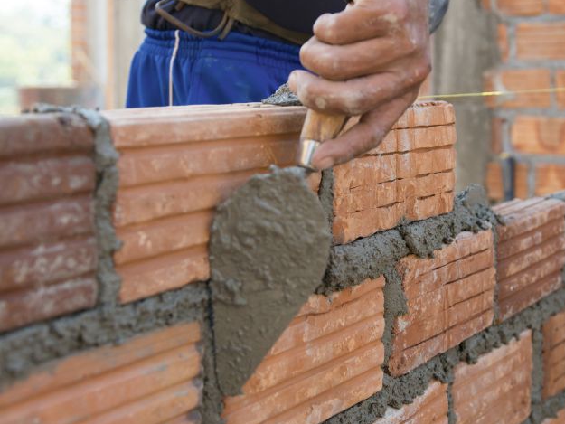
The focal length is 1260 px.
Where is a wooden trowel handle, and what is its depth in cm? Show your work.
Location: (317, 134)
Edge pixels: (298, 162), (332, 115)
Size in the image = √((332 − 298)² + (162 − 115)²) = 58 px
Physical size ≈ 5.4 cm
Depth = focal length × physical size ÷ size in the image = 1260 × 5.4 ÷ 58 = 117.3 cm
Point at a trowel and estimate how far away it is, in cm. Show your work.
Location: (267, 257)
Edge pixels: (223, 392), (313, 110)
Size in the image = √((313 − 223)² + (392 − 110)²) = 296 px
Physical size ≈ 27.9 cm
Depth = focal length × physical size ÷ size in the image = 1260 × 27.9 ÷ 296 = 118.8 cm
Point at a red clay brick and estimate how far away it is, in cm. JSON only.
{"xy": [308, 373], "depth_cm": 128.2}
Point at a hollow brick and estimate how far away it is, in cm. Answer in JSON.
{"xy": [491, 398], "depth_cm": 159.8}
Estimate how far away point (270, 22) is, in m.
1.632
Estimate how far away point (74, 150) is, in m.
1.069
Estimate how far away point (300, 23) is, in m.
1.613
